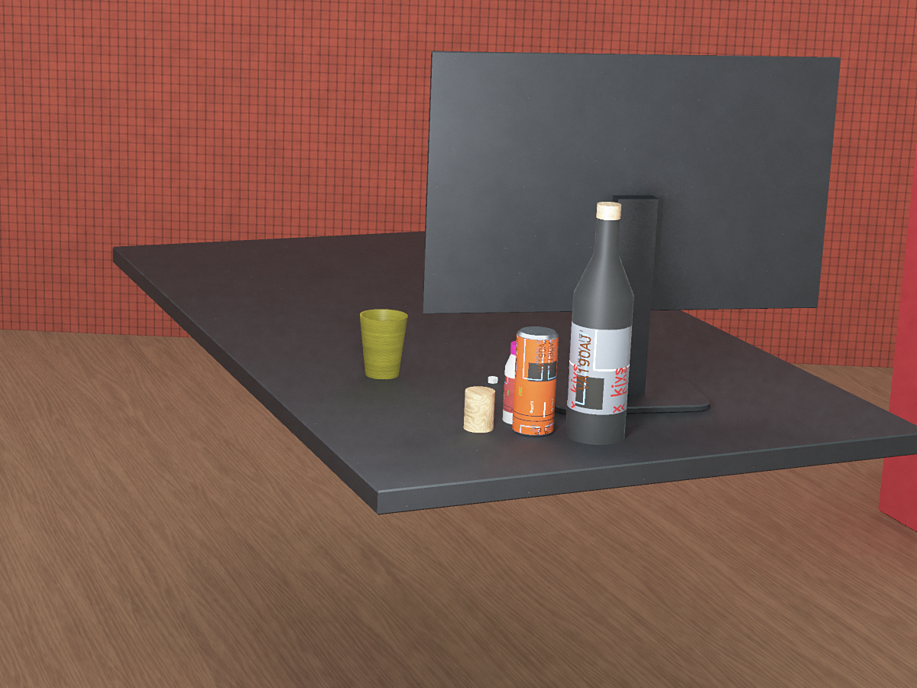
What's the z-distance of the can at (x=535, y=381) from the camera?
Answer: The camera is 236 cm from the can at (x=535, y=381).
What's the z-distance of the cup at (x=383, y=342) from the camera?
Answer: The camera is 258 cm from the cup at (x=383, y=342).
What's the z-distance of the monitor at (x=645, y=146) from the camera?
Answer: The camera is 248 cm from the monitor at (x=645, y=146).
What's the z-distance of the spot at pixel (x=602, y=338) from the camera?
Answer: The camera is 232 cm from the spot at pixel (x=602, y=338).
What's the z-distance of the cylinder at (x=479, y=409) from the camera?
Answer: The camera is 238 cm from the cylinder at (x=479, y=409).
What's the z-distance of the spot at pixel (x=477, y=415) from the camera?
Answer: The camera is 238 cm from the spot at pixel (x=477, y=415).
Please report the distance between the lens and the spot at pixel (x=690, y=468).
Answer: Depth: 233 cm.
